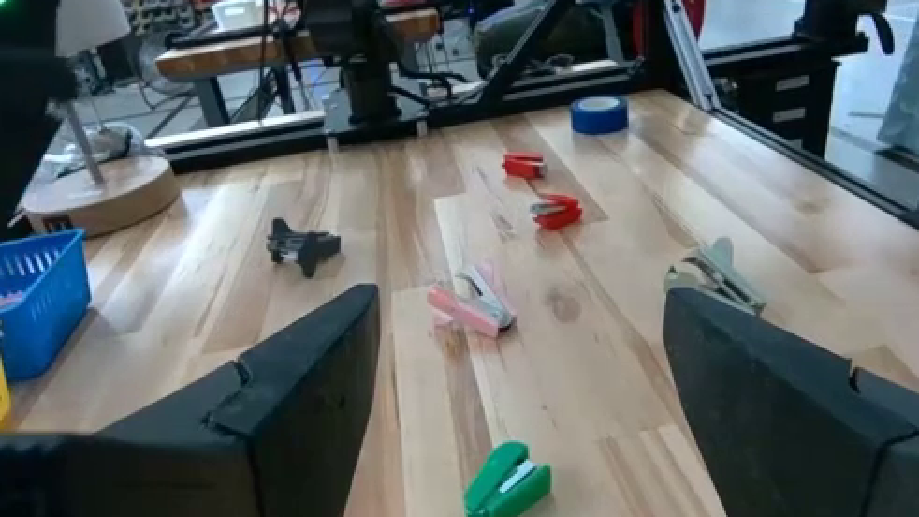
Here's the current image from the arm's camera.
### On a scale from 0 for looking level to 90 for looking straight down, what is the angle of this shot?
Approx. 31°

